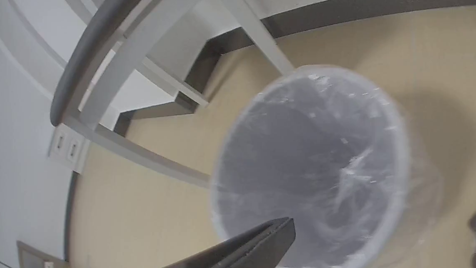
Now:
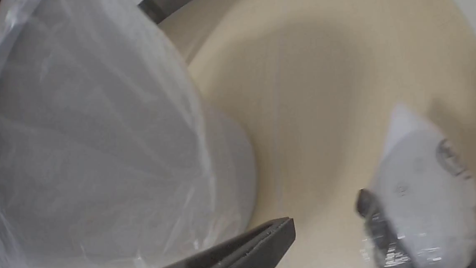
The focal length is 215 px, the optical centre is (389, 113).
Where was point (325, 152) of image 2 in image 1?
[451, 187]
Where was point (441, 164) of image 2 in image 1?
out of view
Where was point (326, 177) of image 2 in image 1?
[451, 201]
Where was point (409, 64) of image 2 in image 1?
out of view
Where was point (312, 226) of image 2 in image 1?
[439, 227]
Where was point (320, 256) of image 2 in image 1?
[442, 243]
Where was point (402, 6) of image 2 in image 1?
out of view
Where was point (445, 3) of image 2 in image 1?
out of view
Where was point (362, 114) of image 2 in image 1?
[473, 170]
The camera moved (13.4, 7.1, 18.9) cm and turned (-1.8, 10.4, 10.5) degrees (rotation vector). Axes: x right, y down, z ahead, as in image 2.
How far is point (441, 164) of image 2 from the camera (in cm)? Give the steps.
In image 1: out of view, so can't triangulate
Depth by eye ≈ 12.2 cm
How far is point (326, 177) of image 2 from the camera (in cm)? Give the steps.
In image 1: (451, 201)
Lens distortion: too large to triangulate
Depth by eye ≈ 20.5 cm
